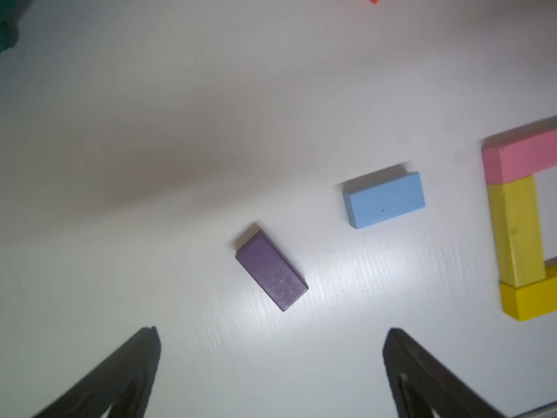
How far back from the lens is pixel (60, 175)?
Measured from the camera, pixel (60, 175) is 17.8 cm away.
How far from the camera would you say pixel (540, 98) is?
The range from the camera to pixel (540, 98) is 20.6 cm.
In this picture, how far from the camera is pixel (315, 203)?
Along the camera's viewing axis, pixel (315, 203) is 19.9 cm out.
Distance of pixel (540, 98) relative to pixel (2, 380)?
Measured point to point, pixel (2, 380) and pixel (540, 98) are 51.7 cm apart.
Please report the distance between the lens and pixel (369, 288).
Pixel (369, 288) appears at a camera distance of 21.3 cm.
